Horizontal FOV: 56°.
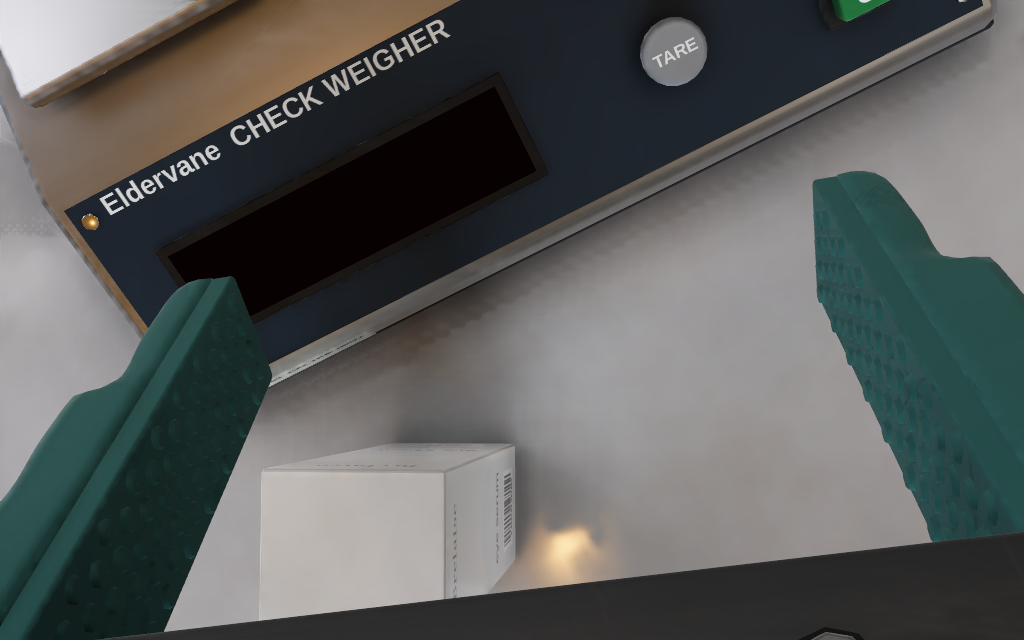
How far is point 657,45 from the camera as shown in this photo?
0.273 meters

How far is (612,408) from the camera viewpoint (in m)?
0.315

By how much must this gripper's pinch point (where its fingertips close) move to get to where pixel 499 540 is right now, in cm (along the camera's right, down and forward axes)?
(-0.6, 7.0, 13.0)

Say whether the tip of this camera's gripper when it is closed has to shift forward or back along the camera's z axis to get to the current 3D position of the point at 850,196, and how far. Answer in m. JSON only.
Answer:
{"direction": "back", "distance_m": 0.019}

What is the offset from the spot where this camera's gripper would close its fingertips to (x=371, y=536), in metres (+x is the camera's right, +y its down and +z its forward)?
(-0.032, 0.053, 0.059)

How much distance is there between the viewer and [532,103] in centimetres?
28.5

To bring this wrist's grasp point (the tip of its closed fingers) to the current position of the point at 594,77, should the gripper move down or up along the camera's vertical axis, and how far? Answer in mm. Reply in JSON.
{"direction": "up", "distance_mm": 65}

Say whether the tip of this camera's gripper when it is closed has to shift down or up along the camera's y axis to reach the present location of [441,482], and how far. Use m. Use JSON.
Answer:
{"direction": "down", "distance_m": 0.041}

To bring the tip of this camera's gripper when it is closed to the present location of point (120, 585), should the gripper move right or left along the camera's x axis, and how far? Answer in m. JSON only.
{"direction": "left", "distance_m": 0.046}

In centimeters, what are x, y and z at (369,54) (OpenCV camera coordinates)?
(-4.0, -7.5, 27.6)

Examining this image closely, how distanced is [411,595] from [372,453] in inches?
2.60

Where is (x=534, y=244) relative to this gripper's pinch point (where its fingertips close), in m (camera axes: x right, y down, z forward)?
(0.005, -0.018, 0.150)

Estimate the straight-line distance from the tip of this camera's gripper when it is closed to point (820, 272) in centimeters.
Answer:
4.5

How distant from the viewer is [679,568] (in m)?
0.308

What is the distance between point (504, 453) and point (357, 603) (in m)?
0.092

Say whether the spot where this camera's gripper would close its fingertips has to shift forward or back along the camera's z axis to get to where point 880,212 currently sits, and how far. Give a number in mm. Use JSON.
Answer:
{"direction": "back", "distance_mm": 25}

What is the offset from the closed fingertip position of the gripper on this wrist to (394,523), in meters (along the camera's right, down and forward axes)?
(-0.027, 0.050, 0.058)

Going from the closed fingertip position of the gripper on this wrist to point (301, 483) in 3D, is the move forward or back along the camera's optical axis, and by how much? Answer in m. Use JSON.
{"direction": "forward", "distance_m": 0.062}

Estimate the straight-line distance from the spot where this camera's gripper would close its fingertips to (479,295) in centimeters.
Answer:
17.2

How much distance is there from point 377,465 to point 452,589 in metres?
0.033
